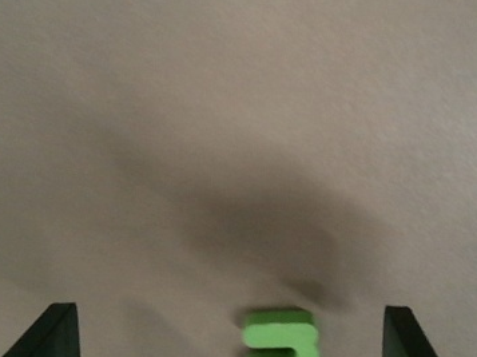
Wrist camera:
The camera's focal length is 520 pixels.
Question: I need to point straight at the green letter at 278,348. How much left/right, how much up/down? [m] Leave out the unit. Positive means right and up.
Answer: (+0.015, -0.008)

Question: In this picture, how far from the camera is the green letter at 278,348? [m] Leave out the unit.
Answer: 0.173

